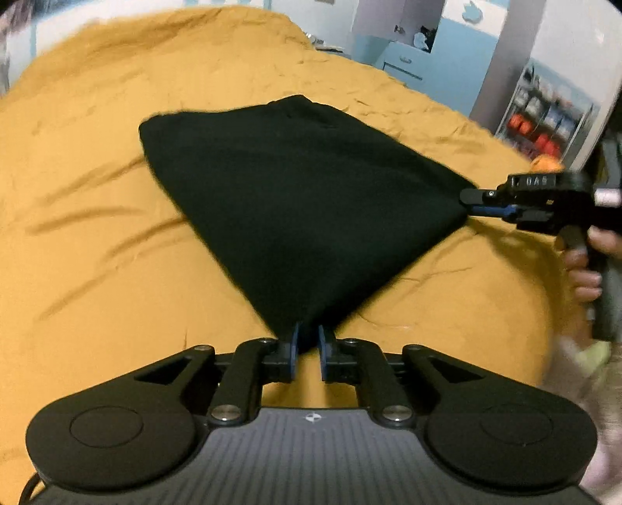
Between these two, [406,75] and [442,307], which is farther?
[406,75]

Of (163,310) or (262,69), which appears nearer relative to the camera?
(163,310)

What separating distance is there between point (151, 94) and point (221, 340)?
29.23 inches

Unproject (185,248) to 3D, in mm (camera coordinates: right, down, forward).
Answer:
(-117, -14, 242)

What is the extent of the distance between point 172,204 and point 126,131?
1.030 ft

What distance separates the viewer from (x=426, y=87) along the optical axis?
1.697 m

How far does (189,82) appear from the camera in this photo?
66.5 centimetres

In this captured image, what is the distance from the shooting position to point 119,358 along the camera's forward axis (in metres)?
0.165

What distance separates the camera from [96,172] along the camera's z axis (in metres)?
0.325

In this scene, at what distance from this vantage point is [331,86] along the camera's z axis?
0.696 metres

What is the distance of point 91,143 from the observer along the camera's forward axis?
0.394 meters

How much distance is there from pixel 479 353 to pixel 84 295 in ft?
1.109

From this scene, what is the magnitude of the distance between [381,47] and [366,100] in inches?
72.68

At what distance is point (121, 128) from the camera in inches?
17.15

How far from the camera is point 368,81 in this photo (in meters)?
0.823

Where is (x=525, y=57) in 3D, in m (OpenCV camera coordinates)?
(1.432, -1.423, 1.232)

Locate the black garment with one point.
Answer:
(296, 202)

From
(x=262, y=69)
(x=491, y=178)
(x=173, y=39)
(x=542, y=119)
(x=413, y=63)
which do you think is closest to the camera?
(x=491, y=178)

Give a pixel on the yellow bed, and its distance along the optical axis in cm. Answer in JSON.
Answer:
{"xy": [97, 272], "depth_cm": 20.8}
